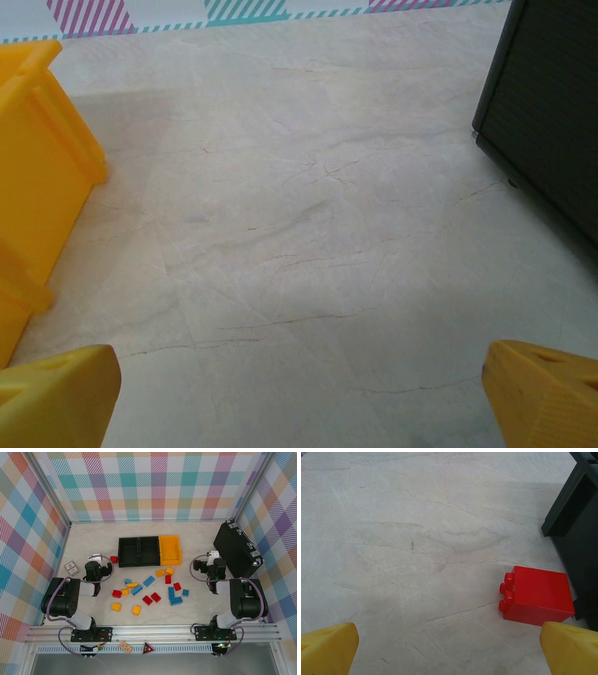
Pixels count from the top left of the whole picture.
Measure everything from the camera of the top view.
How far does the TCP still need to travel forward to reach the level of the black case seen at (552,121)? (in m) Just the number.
0.097

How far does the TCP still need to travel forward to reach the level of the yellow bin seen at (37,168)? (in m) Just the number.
0.109

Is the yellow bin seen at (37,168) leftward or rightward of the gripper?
left

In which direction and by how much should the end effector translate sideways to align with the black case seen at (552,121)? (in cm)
11.2 right

